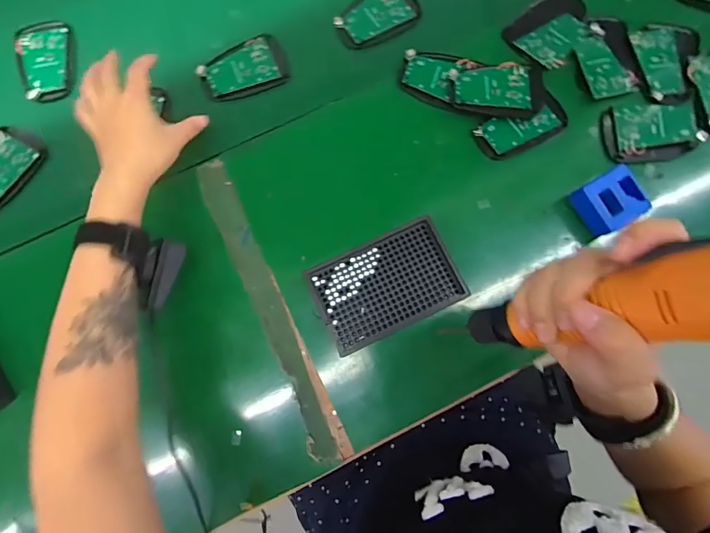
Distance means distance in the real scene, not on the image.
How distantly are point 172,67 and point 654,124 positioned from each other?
52.3 cm

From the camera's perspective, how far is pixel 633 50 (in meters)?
0.45

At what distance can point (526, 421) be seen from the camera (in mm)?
519

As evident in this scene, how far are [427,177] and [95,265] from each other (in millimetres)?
318

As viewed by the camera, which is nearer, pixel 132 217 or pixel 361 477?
pixel 132 217

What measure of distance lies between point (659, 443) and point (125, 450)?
1.303ft

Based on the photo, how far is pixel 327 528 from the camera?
52.0 centimetres

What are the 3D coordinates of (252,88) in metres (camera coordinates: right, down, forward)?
(-0.117, -0.202, 0.468)

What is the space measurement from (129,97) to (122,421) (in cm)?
27.9

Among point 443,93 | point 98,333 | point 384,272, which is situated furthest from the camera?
point 443,93

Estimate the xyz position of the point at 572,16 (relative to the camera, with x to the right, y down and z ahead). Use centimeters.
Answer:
(24.3, -28.0, 46.1)

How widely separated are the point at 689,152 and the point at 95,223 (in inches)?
22.30

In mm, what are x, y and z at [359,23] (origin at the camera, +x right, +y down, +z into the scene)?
(5, -279, 472)

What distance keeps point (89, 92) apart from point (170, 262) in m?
0.17

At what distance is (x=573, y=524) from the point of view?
260 mm

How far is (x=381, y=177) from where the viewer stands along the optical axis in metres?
0.44

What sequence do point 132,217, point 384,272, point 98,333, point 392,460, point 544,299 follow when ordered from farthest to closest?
point 392,460 → point 384,272 → point 132,217 → point 98,333 → point 544,299

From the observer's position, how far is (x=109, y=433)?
0.915 ft

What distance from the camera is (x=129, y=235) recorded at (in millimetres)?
330

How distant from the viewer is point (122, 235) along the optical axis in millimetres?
327

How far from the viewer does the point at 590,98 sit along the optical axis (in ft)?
1.45

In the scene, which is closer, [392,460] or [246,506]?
[246,506]
